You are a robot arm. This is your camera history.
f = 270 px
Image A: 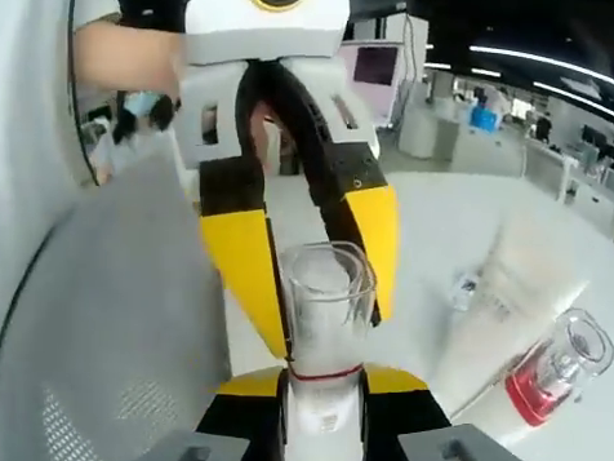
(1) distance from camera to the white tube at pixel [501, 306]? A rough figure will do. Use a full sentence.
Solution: From where the picture was taken, the white tube at pixel [501, 306] is about 114 mm away.
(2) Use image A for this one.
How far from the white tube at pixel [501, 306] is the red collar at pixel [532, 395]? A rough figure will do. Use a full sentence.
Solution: The estimated distance from the white tube at pixel [501, 306] to the red collar at pixel [532, 395] is 53 mm.
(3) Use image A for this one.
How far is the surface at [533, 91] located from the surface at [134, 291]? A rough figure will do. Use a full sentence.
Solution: distance from the surface at [533, 91] to the surface at [134, 291] is roughly 6322 mm
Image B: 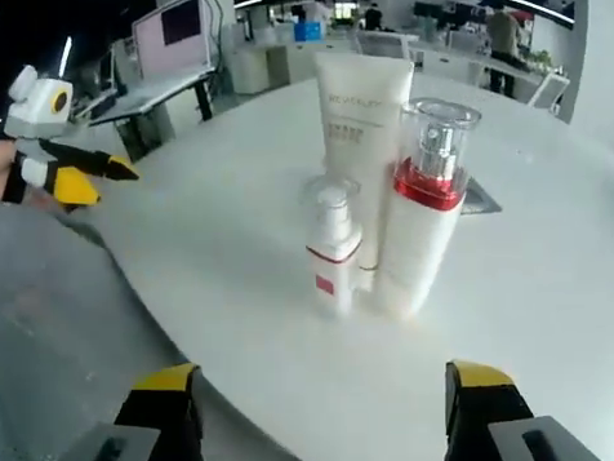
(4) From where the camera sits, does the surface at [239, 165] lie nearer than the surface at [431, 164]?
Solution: No
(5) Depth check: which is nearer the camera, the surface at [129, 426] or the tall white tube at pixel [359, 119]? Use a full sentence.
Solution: Of the surface at [129, 426] and the tall white tube at pixel [359, 119], nearest the camera position is the surface at [129, 426].
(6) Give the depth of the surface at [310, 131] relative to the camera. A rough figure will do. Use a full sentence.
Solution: The picture puts the surface at [310, 131] at a depth of 516 mm.
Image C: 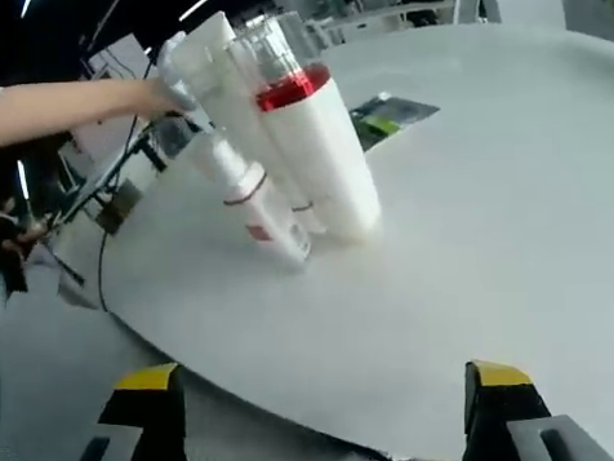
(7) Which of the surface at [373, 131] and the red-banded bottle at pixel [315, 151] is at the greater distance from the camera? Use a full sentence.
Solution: In this photo, of the surface at [373, 131] and the red-banded bottle at pixel [315, 151], the more distant one is the surface at [373, 131].
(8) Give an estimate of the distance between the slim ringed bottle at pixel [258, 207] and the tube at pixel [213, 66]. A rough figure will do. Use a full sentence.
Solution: The real-world distance between the slim ringed bottle at pixel [258, 207] and the tube at pixel [213, 66] is approximately 97 mm.
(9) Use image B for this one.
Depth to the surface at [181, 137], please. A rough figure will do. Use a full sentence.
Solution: The distance from the camera to the surface at [181, 137] is 612 mm.
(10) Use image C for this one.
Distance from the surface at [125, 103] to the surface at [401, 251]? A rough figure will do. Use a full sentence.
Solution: The distance of the surface at [401, 251] from the surface at [125, 103] is about 355 mm.
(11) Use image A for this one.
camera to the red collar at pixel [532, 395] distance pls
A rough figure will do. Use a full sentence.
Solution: The camera sees the red collar at pixel [532, 395] at a depth of 79 mm.
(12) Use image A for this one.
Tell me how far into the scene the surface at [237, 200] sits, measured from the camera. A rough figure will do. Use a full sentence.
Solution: The depth of the surface at [237, 200] is 86 mm.
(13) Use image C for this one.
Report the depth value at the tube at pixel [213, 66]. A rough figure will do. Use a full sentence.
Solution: The depth at the tube at pixel [213, 66] is 143 mm.
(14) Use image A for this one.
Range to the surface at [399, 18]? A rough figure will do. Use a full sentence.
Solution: The distance from the camera to the surface at [399, 18] is 2939 mm.
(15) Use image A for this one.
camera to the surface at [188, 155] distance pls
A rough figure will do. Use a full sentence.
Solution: The surface at [188, 155] sits 93 mm from the camera.
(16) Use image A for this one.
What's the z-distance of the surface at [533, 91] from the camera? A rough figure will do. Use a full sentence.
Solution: In camera coordinates, the surface at [533, 91] has a depth of 3464 mm.
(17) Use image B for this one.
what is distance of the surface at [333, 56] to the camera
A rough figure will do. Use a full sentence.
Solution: Seen from the camera, the surface at [333, 56] lies at a depth of 131 mm.
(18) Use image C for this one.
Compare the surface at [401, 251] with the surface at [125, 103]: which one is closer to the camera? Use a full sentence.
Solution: Weighing the surface at [401, 251] against the surface at [125, 103] for camera distance, the nearer is the surface at [401, 251].
